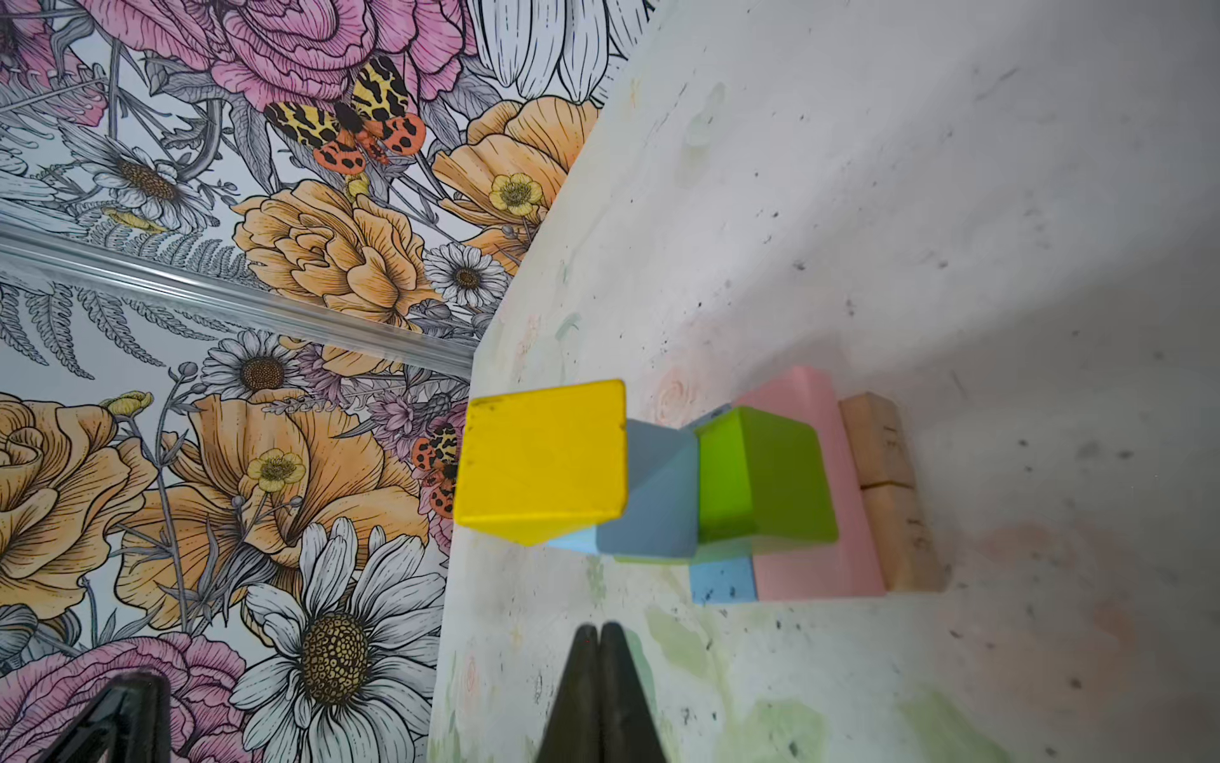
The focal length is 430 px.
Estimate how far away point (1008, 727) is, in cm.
9.5
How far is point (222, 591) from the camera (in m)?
0.535
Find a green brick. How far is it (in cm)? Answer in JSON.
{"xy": [764, 491], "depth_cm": 9.8}
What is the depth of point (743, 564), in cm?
13.0
